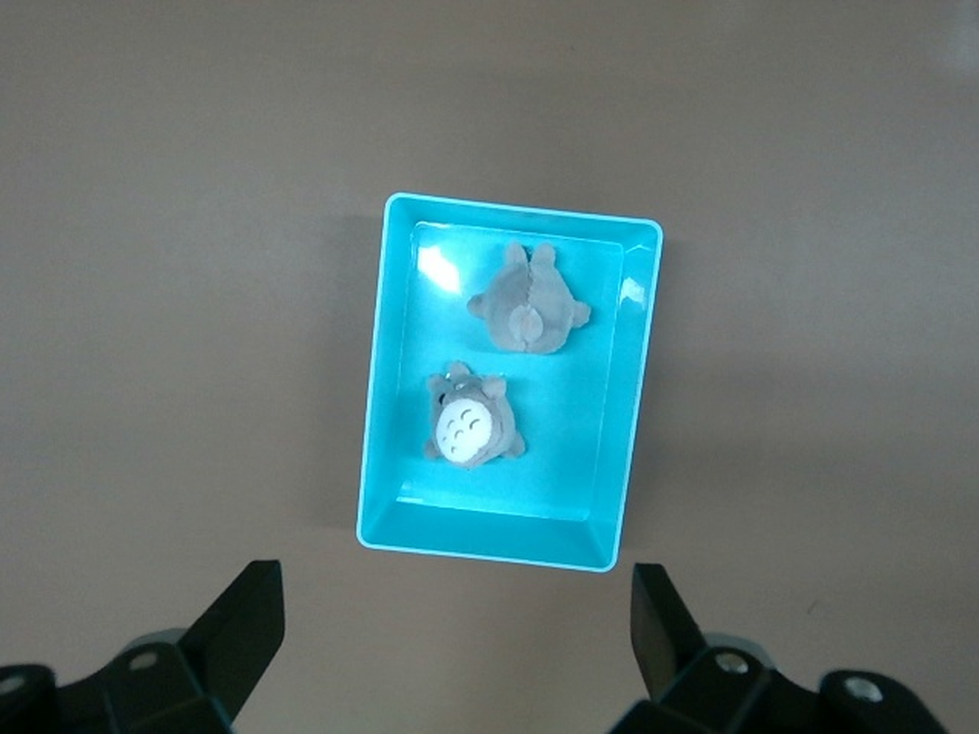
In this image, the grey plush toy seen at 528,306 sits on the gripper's right.
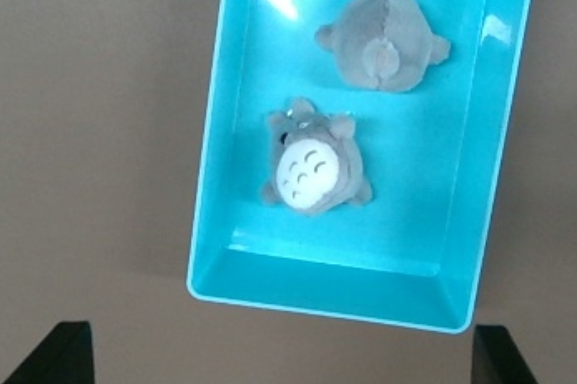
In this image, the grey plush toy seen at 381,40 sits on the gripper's right.
